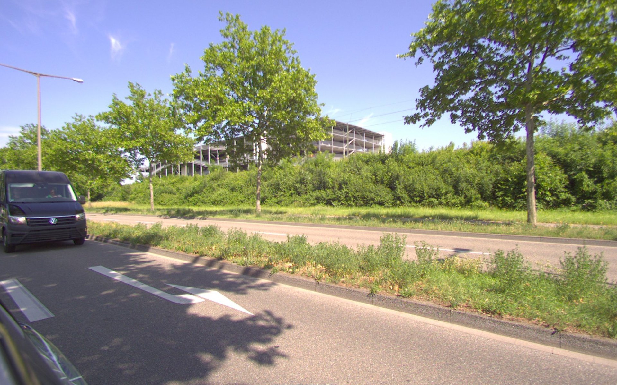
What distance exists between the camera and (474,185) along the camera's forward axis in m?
23.6

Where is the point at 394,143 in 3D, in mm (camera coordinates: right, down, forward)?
(9176, -4713, 32375)

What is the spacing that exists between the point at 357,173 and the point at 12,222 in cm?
2784

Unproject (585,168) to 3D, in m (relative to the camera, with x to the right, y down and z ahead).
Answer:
(17.02, -1.33, 19.32)

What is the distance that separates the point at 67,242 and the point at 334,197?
69.3 feet

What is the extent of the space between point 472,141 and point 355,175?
1121 cm

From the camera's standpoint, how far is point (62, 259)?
8.41m

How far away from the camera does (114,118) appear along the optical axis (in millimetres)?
27989

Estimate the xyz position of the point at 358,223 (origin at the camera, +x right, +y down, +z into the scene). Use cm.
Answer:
(246, 139, 1435)

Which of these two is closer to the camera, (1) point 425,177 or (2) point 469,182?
(2) point 469,182

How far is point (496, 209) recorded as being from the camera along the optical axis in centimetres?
2092

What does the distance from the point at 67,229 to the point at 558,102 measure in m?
18.8

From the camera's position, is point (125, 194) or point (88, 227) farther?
point (125, 194)

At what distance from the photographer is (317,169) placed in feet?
120

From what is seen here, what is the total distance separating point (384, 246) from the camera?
9.23 metres

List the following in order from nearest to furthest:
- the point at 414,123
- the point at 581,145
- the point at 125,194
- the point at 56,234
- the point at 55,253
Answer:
the point at 55,253, the point at 56,234, the point at 414,123, the point at 581,145, the point at 125,194

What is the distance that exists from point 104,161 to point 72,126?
23.4 feet

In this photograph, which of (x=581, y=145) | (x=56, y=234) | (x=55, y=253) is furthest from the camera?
(x=581, y=145)

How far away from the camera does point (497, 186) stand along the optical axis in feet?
74.0

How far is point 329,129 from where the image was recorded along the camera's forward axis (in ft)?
67.4

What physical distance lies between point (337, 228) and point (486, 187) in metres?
13.8

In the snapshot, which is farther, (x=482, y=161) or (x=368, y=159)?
(x=368, y=159)

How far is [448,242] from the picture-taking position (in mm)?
9671
